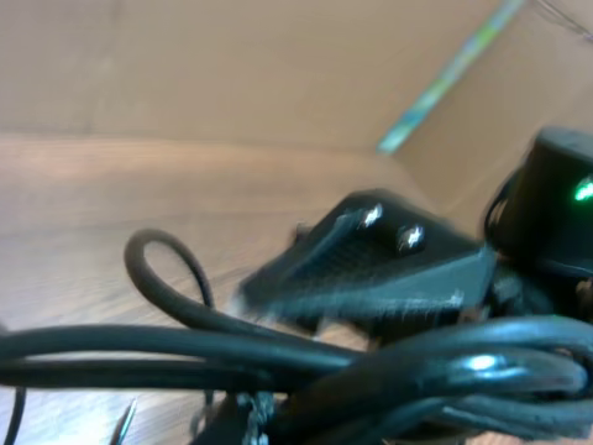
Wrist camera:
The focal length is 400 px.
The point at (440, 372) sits 7.4 centimetres from the camera.
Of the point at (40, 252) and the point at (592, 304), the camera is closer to the point at (592, 304).
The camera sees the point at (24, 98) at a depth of 48.0 centimetres.
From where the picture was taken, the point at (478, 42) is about 85.9 centimetres away.
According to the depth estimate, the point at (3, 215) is 42.1 centimetres from the camera.
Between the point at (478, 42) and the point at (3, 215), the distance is 91.1 centimetres.
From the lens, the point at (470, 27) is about 81.0 centimetres away.
